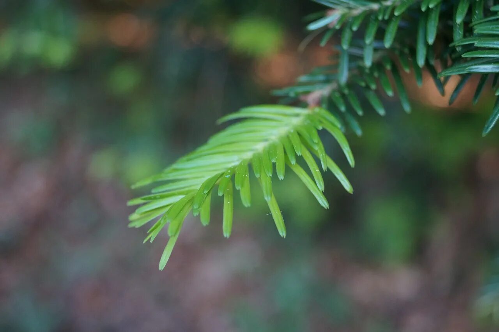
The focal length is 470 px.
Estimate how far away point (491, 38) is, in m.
0.131
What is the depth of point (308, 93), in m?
0.182
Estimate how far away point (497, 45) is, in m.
0.130
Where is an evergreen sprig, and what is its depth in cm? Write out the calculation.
Position in the image: (232, 169)
Edge pixels: (131, 219), (338, 123)
Apparent size = sqrt((338 - 131)^2 + (219 - 123)^2) = 228 px
Physical size ≈ 7.5 cm
Distance from the camera = focal length * physical size / apparent size = 470 * 7.5 / 228 = 15.5 cm
